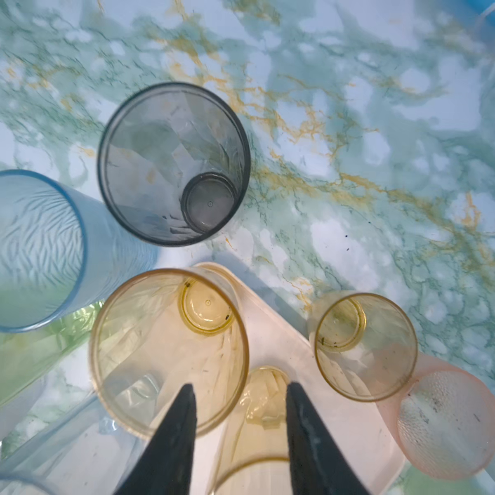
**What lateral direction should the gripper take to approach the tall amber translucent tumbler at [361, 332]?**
right

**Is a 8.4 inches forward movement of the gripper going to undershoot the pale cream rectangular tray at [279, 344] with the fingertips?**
nope

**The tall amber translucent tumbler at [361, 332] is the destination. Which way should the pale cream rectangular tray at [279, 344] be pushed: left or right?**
right

